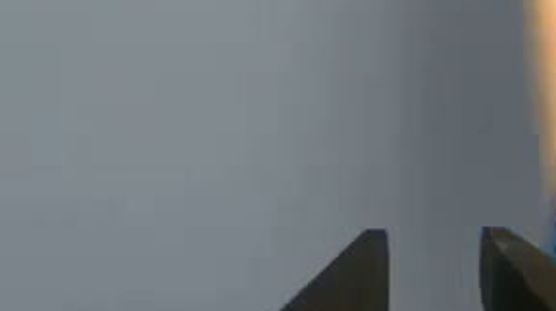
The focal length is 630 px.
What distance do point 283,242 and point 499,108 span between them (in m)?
0.146

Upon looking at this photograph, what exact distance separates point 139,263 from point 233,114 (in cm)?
8.9

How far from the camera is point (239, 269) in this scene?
1.069 feet

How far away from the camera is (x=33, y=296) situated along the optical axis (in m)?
0.317

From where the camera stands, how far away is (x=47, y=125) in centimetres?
32.8

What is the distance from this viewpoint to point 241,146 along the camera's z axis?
0.334 metres

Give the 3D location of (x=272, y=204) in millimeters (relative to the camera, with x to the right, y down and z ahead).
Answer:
(-2, 26, 331)

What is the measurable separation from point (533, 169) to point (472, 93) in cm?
5.8

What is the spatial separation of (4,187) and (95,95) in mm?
61

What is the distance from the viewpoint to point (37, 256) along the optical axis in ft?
1.049

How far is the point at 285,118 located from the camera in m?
0.338

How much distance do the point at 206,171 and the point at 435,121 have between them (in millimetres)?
129

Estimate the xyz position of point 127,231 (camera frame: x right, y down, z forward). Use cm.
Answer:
(-7.3, 3.8, 32.4)

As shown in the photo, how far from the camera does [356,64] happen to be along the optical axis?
13.57 inches

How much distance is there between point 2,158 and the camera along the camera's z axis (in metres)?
0.324

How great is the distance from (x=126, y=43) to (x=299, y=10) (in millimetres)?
93

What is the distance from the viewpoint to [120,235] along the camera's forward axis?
324mm

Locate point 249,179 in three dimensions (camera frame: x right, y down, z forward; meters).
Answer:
(-0.014, 0.012, 0.332)
